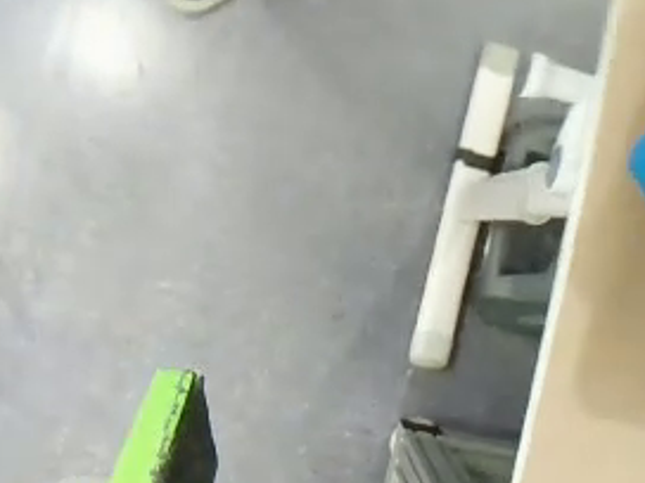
Query: Would you say the spot at (624, 330) is behind the spot at (67, 273), depth-wise, from the camera's view?
a: No b: Yes
Result: a
Query: How far off is the spot at (214, 356) from whoever took this picture?
a: 1.87 metres b: 1.32 metres c: 3.74 metres d: 2.64 metres
Result: b
Query: Along the viewing direction, how far away is the spot at (622, 287)?
a: 1.87 metres b: 0.92 metres c: 0.46 metres
Result: c
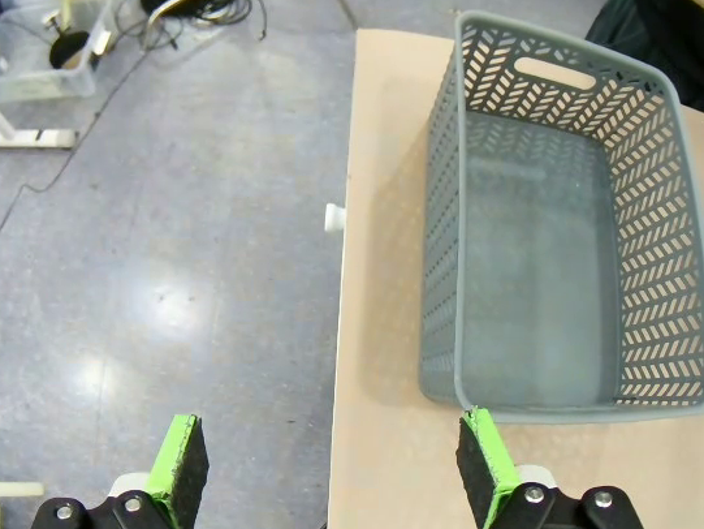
Query: How far off is the spot at (198, 403) from whoever took this picture?
a: 0.59 metres b: 0.30 metres c: 1.16 metres d: 0.15 metres
Result: c
Query: Along the viewing direction, how far away is the spot at (83, 162)?
a: 1.31 metres b: 0.61 metres
Result: a
